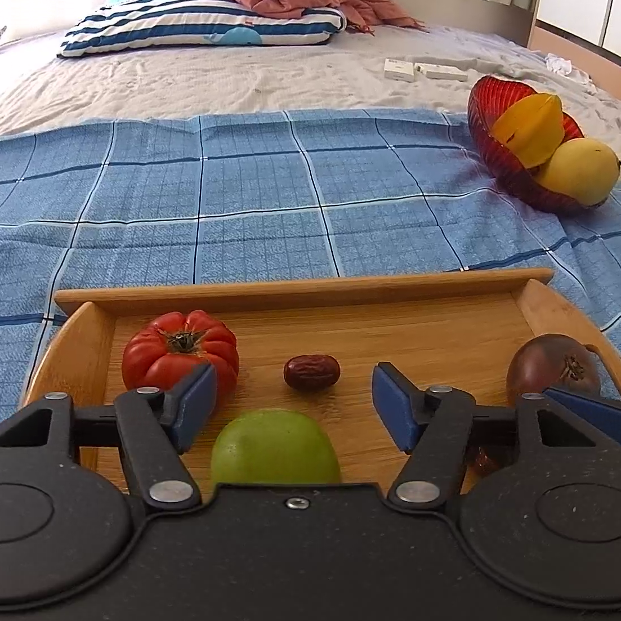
**Given that the wooden tray near x=456, y=329 won't move, must the brown date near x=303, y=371 go left or right to reach it?**
Right

**The wooden tray near x=456, y=329 stays where it is. Does the red tomato near x=172, y=344 need to be moved left or right to reach it?**
Right

**is the brown date less than 1 cm across
Answer yes or no.**
No

